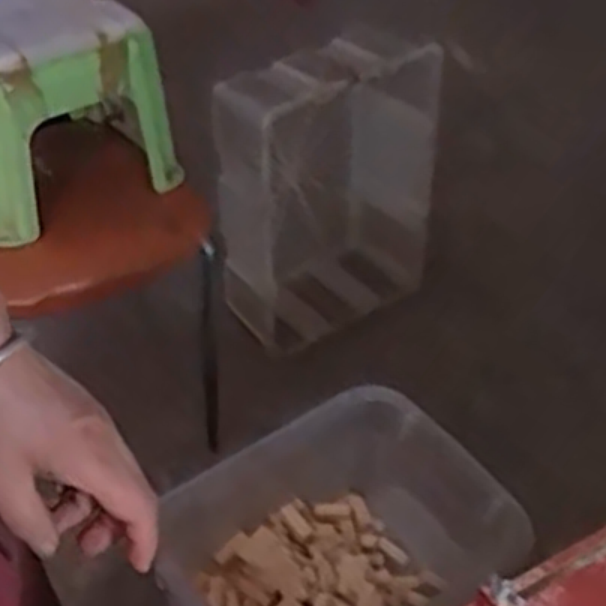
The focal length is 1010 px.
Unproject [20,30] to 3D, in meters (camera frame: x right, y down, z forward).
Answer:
(-0.331, -0.315, 1.198)

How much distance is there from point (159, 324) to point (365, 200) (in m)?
0.42

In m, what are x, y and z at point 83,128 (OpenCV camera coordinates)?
(-0.310, -0.243, 1.434)

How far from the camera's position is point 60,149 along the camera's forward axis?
1424 mm

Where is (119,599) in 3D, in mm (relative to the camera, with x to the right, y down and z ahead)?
(-252, 407, 1345)

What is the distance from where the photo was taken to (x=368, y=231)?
5.842ft

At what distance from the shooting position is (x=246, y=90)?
1.43 m

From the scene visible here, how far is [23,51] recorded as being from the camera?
118.9 centimetres

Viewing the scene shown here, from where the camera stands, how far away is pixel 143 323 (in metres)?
1.58

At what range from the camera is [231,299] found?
5.547ft

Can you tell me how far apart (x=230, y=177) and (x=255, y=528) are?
863 mm

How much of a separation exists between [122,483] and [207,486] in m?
0.26

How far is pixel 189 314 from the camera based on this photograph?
158.0cm

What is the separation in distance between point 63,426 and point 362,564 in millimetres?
337

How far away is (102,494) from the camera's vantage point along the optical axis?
50.8 centimetres

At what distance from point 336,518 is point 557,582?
289mm

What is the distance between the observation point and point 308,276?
176.3 centimetres
